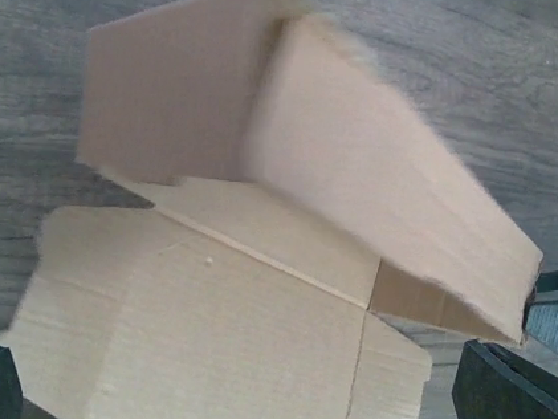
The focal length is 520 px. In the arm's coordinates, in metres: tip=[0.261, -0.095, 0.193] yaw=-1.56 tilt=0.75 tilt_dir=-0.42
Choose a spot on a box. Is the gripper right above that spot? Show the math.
Box: pixel (207, 340)
Spot straight below the gripper: (107, 335)
Gap right in the picture ≈ 0.053 m
Gap up in the picture ≈ -0.005 m
Picture right, in the arm's axes = (cos(yaw), sin(yaw)) = (cos(-1.56), sin(-1.56)) = (0.011, -1.000)
Picture up, in the arm's axes = (-sin(yaw), cos(yaw)) = (1.000, 0.011)
Move = gap right * picture right + gap up * picture up = 0.053 * (0.011, -1.000) + (-0.005) * (1.000, 0.011) = (-0.004, -0.053) m
Goal = tip + move = (0.261, -0.095) + (-0.004, -0.053) = (0.257, -0.148) m
Distance to move = sqrt((-0.004)^2 + (-0.053)^2) = 0.053 m
Lined up (within 0.02 m)? 0.053 >= 0.02, so no
